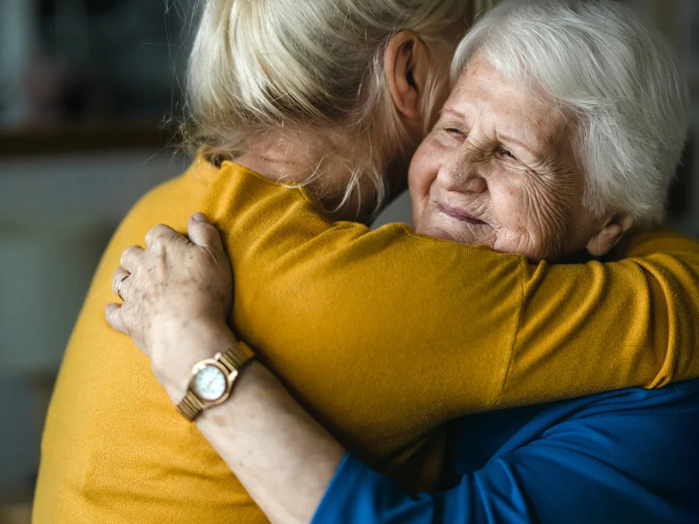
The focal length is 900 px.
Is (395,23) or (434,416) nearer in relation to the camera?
(434,416)

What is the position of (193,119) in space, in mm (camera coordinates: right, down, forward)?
(-191, -176, 1116)

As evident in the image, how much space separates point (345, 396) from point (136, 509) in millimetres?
262

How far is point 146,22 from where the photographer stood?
10.4 ft

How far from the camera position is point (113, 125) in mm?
3222

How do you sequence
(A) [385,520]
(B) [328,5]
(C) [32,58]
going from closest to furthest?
(A) [385,520], (B) [328,5], (C) [32,58]

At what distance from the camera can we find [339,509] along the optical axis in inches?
31.1

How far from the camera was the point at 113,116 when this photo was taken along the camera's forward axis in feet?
10.6

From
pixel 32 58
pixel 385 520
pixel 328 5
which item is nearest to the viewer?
pixel 385 520

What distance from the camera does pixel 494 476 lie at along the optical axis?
2.84ft

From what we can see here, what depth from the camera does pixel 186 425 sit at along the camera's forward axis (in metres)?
0.88

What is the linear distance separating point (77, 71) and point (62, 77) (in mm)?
52

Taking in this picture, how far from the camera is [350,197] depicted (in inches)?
42.4

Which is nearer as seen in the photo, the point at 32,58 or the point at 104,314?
the point at 104,314

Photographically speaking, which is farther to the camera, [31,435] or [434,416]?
[31,435]

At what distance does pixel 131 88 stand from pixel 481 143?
7.88 ft

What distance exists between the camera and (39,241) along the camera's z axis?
2.60 metres

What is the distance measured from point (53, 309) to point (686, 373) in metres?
2.07

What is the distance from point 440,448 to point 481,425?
89 millimetres

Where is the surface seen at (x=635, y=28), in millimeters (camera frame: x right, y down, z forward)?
(347, -284, 1068)

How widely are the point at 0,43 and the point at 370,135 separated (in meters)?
2.33

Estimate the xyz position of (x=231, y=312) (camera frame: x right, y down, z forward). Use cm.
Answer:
(-11, 5, 86)

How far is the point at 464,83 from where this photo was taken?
109 cm
